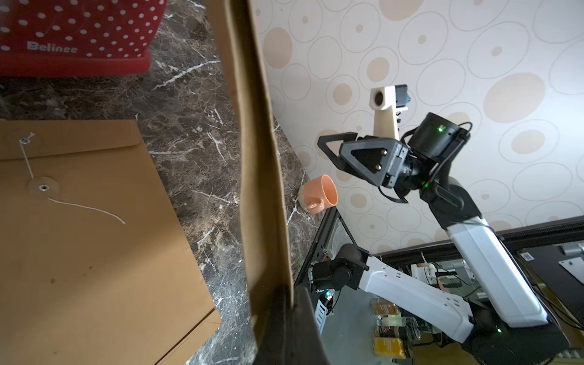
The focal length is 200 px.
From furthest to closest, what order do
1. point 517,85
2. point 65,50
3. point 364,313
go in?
point 364,313
point 517,85
point 65,50

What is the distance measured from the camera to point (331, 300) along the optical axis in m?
0.563

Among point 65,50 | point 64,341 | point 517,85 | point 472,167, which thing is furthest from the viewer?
point 472,167

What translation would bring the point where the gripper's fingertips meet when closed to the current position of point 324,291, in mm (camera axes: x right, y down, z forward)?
(93, 224, 456)

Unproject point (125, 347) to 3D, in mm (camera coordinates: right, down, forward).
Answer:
(-188, 178, 234)

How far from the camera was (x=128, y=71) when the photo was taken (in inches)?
13.04

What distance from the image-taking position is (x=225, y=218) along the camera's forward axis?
0.399 meters

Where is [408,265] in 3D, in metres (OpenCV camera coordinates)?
(0.435, 0.283, 0.745)

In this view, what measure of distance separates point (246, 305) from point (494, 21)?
0.768 metres

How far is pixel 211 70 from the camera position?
1.694 ft

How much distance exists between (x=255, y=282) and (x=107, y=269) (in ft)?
0.856

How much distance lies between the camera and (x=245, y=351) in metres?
0.344

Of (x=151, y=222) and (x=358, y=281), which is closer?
(x=151, y=222)

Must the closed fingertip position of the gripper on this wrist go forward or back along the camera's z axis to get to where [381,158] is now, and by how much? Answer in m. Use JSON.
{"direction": "forward", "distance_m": 0.196}

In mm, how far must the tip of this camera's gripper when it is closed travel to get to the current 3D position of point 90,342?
267

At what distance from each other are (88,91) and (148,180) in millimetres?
144

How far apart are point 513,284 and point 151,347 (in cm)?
54.0

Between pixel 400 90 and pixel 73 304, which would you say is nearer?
pixel 73 304

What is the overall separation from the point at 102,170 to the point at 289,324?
1.088ft

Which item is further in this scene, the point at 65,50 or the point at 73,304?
the point at 65,50

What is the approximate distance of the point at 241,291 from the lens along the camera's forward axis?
1.231 feet

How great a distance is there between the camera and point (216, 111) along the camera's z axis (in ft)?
1.571

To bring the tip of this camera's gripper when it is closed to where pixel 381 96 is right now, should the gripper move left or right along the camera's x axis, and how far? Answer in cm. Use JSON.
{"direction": "right", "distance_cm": 14.1}

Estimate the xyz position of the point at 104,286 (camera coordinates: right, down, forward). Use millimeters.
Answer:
(-217, 114, 239)

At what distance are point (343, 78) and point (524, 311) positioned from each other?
60.4 cm

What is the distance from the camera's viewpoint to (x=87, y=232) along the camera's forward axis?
24.4 centimetres

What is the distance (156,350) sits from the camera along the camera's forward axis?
0.253 meters
